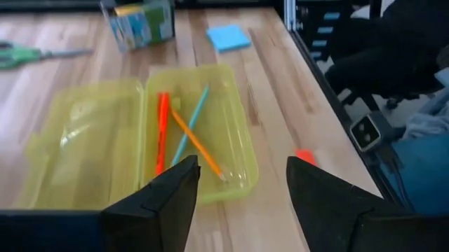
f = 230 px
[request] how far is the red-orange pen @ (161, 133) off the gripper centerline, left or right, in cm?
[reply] 10.7 cm to the left.
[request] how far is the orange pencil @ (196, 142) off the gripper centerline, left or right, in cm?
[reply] 5.3 cm to the left.
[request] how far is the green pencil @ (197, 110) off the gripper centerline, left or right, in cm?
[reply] 5.7 cm to the left.
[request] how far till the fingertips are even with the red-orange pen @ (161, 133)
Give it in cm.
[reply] 21.8 cm.
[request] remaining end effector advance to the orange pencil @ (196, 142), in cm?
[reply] 20.3 cm.
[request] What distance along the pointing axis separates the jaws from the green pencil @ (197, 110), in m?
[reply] 0.255 m.
